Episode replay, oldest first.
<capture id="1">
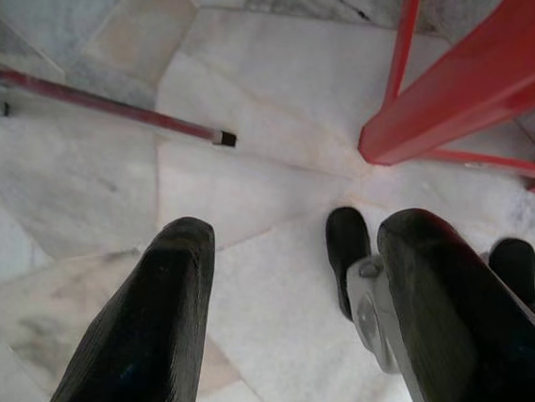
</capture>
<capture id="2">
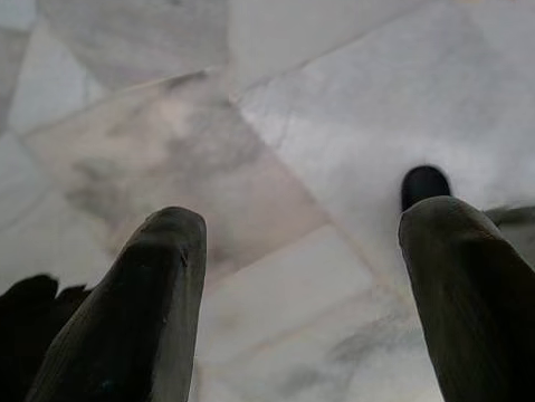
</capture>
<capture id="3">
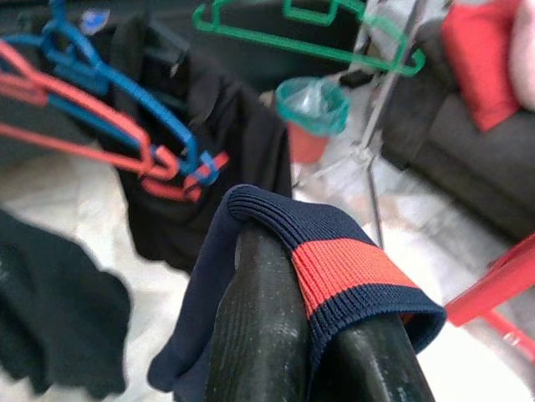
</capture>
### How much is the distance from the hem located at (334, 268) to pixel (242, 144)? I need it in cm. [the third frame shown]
38.9 cm

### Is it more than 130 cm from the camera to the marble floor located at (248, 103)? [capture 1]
No

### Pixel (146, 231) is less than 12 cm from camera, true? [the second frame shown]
Yes

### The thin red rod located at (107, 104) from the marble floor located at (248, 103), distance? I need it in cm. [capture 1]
24.9 cm

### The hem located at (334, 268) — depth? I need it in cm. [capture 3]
6.2 cm

